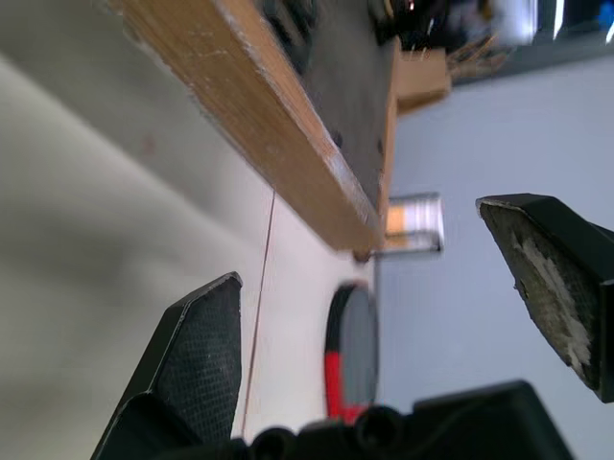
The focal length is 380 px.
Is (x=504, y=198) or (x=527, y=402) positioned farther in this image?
(x=504, y=198)

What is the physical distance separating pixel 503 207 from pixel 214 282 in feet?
0.245

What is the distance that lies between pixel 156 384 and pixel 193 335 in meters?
0.014

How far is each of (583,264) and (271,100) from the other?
0.066m

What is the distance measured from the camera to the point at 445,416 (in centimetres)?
5.1

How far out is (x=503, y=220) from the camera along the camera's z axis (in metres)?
0.090

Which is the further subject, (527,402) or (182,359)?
(182,359)

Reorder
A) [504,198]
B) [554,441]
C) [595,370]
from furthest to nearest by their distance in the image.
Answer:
[504,198] → [595,370] → [554,441]

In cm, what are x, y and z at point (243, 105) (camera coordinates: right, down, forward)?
(-1.3, -2.8, 8.5)

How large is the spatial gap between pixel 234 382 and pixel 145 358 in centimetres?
2.5

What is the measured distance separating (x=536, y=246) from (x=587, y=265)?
1.4 centimetres

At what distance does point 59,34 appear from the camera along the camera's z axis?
0.353 feet

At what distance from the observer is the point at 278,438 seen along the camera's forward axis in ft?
0.204

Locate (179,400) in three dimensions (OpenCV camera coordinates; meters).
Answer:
(-0.023, 0.032, 0.071)

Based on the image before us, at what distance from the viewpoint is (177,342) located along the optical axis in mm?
76

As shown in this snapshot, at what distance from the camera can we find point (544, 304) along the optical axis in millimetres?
77

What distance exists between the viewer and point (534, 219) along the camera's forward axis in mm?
74

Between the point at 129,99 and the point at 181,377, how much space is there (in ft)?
0.325

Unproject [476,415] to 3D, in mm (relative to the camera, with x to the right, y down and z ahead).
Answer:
(22, 24, 48)

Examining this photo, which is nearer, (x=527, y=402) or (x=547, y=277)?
(x=527, y=402)

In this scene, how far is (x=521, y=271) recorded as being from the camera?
8.5 centimetres

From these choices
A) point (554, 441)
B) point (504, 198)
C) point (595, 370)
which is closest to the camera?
point (554, 441)

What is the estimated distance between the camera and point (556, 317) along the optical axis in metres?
0.074
